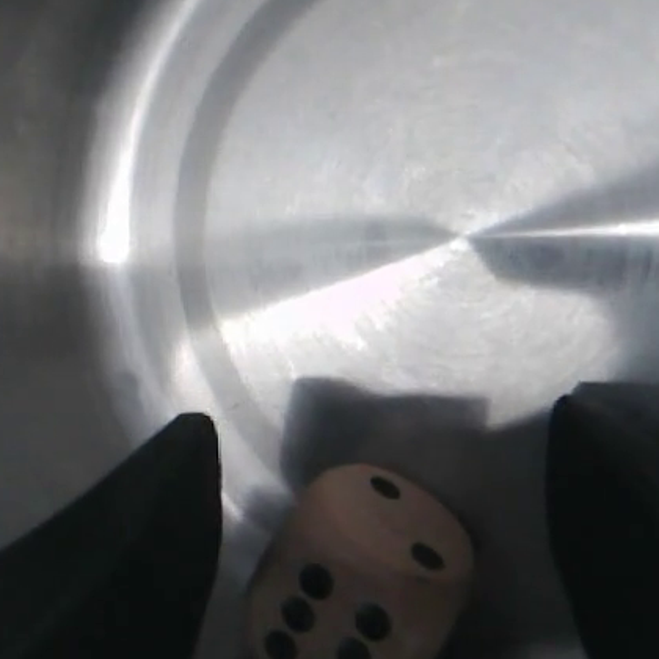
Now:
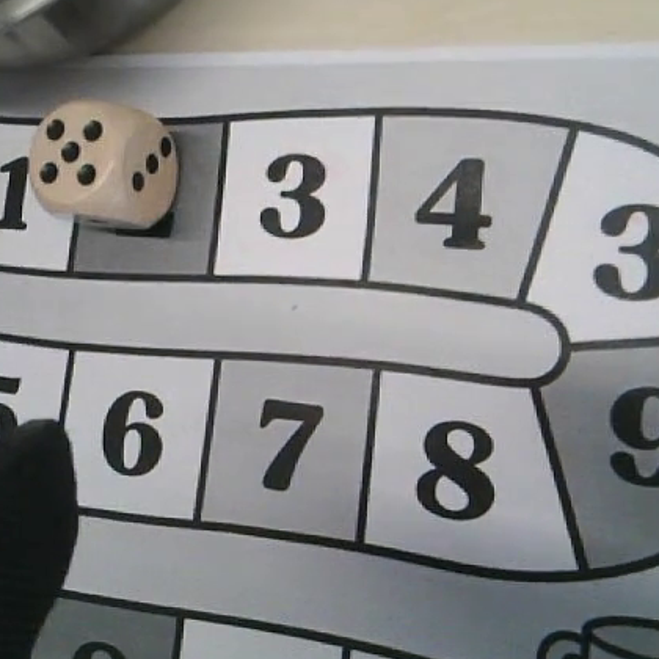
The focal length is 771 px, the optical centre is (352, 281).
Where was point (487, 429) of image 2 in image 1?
out of view
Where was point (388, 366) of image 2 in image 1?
out of view
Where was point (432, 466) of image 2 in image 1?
out of view
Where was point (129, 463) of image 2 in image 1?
out of view
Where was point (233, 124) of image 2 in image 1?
out of view
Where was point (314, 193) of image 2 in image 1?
out of view
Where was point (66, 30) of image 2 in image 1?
out of view
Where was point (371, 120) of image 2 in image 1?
out of view
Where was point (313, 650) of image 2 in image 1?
out of view
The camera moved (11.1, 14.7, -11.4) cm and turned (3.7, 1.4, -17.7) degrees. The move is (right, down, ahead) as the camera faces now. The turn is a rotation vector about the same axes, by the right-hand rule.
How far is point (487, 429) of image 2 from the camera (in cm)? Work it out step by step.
Same point in image 1: out of view, so can't triangulate
Estimated depth ≈ 18.6 cm
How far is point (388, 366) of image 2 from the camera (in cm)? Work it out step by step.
Same point in image 1: out of view, so can't triangulate
Estimated depth ≈ 19.6 cm
